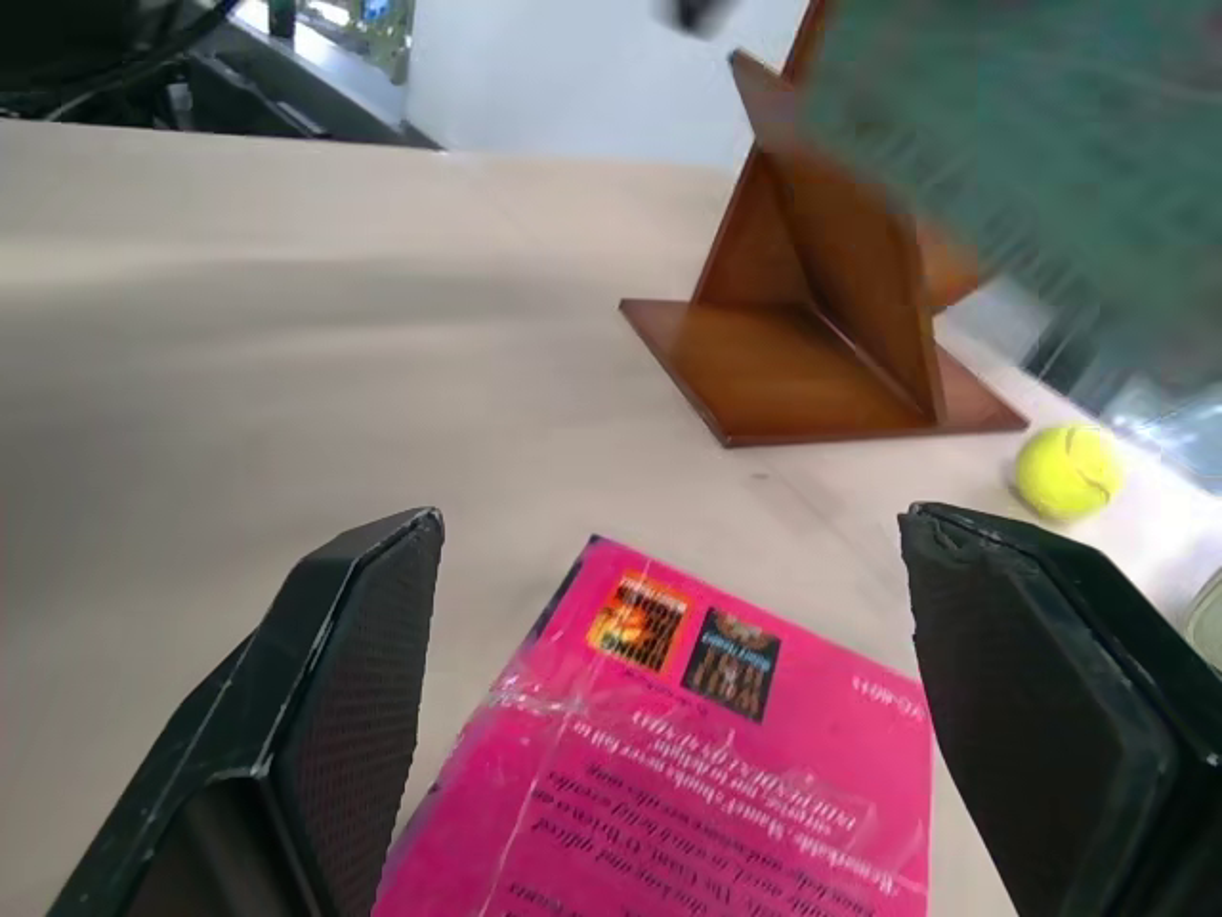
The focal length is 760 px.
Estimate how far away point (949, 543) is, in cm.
8.9
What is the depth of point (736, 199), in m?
0.46
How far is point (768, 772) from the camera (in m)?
0.23
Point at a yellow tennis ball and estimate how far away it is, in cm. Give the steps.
Pixel: (1064, 470)
Opposite edges: (1049, 429), (1086, 517)
Size in the image = sqrt((1086 - 1049)^2 + (517 - 429)^2) = 95 px
Actual size: about 5.7 cm
Distance from the camera = focal length * actual size / size in the image = 760 * 5.7 / 95 = 45.6 cm
